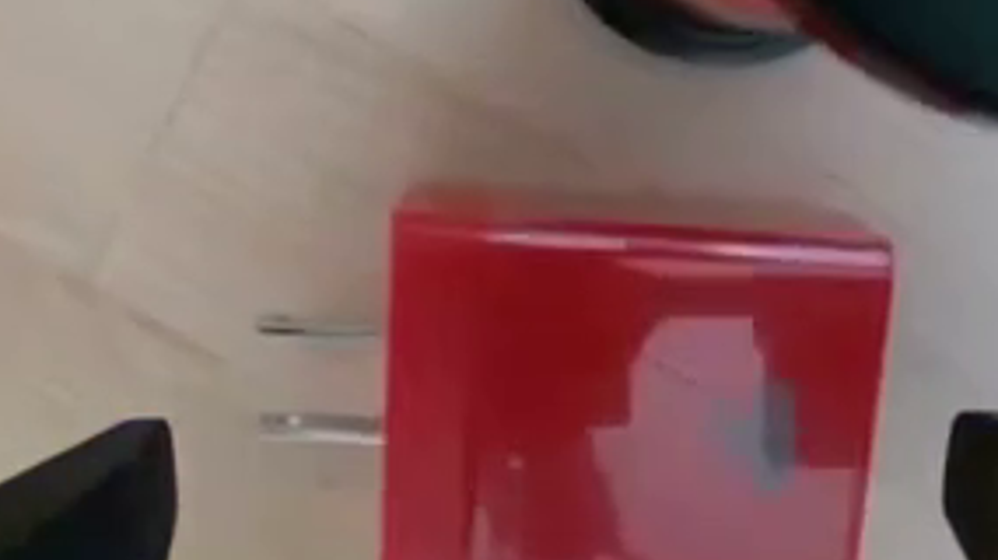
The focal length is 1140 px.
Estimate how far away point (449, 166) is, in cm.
14.8
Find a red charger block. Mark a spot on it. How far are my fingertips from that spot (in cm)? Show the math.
Where the fingertips would meet: pixel (574, 471), depth ≈ 10.9 cm
Red charger block: pixel (639, 400), depth ≈ 12.7 cm
Ahead = object depth - fingertip depth = 12.7 - 10.9 = 1.8 cm
Right of the fingertips ≈ 0.9 cm
Down from the fingertips ≈ -0.5 cm
Distance = √(ahead² + right² + down²) = √(1.8² + 0.9² + (-0.5)²) = 2.1 cm
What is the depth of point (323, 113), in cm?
14.7
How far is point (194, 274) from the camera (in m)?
0.151
